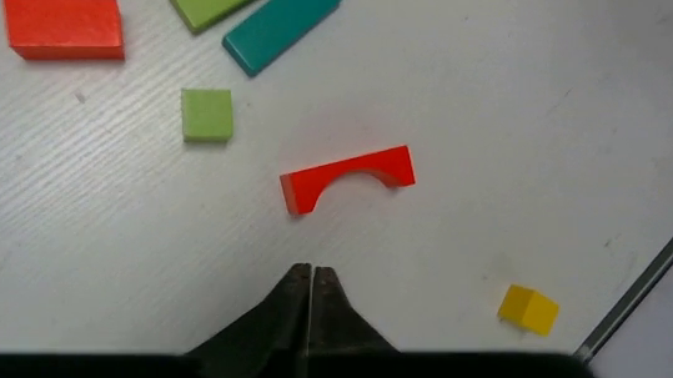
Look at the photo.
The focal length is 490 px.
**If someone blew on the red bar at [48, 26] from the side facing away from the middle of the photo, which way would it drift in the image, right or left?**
right

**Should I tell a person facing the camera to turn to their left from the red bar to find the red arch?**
yes

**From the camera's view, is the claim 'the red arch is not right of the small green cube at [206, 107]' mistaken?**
yes

